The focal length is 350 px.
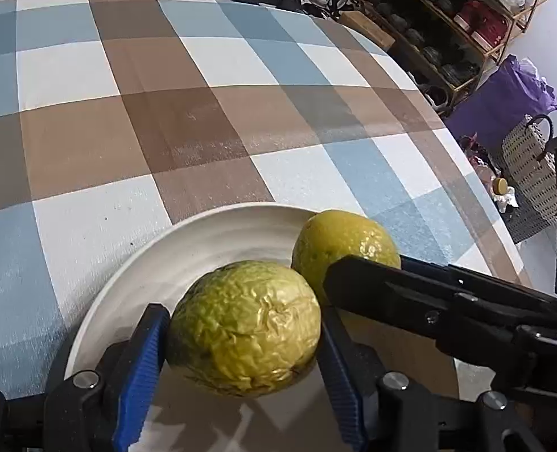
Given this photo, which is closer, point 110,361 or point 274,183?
point 110,361

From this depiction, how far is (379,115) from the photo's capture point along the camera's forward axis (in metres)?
0.329

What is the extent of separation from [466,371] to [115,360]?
0.244m

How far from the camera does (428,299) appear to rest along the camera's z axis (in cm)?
11.0

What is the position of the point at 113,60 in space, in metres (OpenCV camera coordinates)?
(-0.113, -0.117, 0.206)

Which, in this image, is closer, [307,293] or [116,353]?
[116,353]

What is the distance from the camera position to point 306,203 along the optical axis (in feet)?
0.724

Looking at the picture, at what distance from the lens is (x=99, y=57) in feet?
0.662

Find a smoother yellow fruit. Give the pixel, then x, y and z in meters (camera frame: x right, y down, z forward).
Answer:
(344,241), at (0.026, 0.006, 0.135)

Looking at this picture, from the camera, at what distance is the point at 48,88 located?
0.171m

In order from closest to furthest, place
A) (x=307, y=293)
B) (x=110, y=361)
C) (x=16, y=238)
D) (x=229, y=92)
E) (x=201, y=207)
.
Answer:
(x=110, y=361)
(x=307, y=293)
(x=16, y=238)
(x=201, y=207)
(x=229, y=92)

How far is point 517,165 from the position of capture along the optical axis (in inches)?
37.44

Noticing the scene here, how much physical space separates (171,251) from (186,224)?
0.043 ft

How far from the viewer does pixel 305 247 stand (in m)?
0.141

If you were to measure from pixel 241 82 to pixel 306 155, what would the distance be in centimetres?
7.7

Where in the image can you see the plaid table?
(23, 150)

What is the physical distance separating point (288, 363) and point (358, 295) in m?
0.041

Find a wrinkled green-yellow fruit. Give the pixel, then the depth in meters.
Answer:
[247, 329], 0.092 meters

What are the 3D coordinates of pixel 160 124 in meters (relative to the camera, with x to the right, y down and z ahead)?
(-0.071, -0.062, 0.198)

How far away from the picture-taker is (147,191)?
0.567 feet
